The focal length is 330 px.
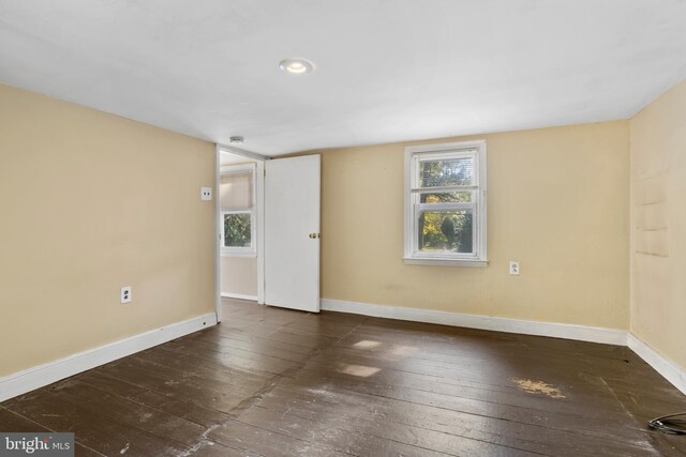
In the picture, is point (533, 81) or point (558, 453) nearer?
point (558, 453)

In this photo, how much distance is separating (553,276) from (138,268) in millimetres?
3903

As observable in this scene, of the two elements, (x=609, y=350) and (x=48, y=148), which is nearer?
(x=48, y=148)

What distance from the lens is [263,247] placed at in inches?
180

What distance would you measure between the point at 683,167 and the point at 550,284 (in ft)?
4.66

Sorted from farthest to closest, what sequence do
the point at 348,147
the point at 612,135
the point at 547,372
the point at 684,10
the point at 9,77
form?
the point at 348,147, the point at 612,135, the point at 547,372, the point at 9,77, the point at 684,10

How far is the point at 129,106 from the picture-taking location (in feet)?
8.58

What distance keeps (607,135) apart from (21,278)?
4.82m

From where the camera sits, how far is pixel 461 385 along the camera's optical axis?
2307mm

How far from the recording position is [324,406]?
204 centimetres

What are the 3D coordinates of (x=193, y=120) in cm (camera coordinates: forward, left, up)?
(296, 133, 96)

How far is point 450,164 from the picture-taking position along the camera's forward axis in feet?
12.1

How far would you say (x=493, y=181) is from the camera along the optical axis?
11.3ft

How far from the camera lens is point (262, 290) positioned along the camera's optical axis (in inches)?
182

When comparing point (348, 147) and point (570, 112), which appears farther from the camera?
point (348, 147)

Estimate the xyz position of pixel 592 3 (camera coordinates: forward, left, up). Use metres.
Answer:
(1.42, -1.06, 0.96)

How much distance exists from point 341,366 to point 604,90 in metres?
2.78

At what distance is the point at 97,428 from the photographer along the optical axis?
1829mm

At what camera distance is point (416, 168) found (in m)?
3.83

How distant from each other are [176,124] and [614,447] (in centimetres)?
382

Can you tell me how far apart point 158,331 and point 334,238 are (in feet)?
7.08

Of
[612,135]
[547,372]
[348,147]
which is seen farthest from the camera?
[348,147]

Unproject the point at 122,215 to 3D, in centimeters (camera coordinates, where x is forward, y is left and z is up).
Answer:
(288, 190, 11)
